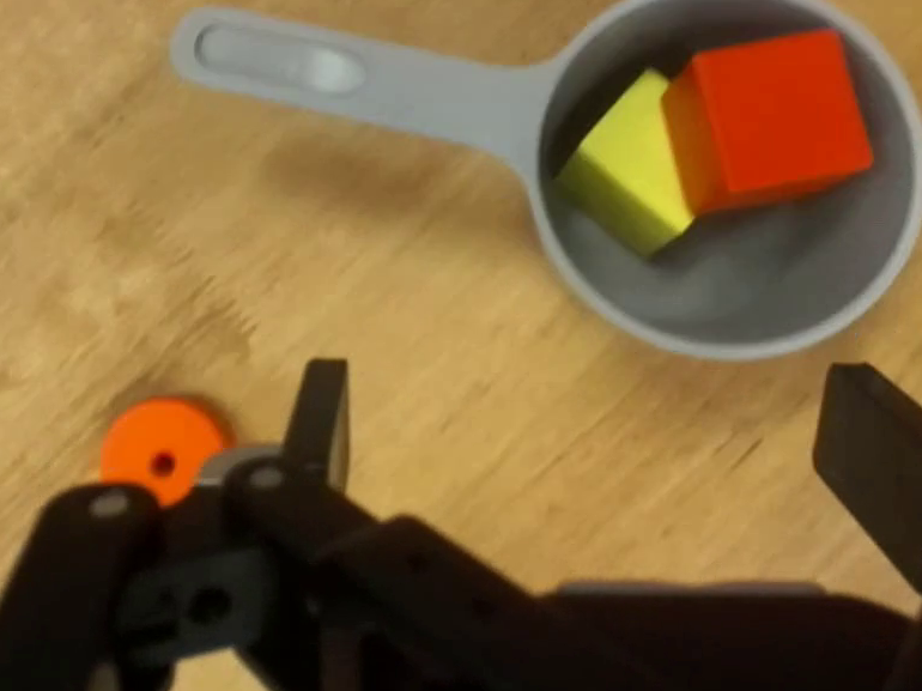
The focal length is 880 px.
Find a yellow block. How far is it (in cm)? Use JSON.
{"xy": [619, 179], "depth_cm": 21.8}
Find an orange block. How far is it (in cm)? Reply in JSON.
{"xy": [763, 113], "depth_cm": 19.1}
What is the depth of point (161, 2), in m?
0.262
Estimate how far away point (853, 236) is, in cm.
21.2
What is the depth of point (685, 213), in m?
0.218
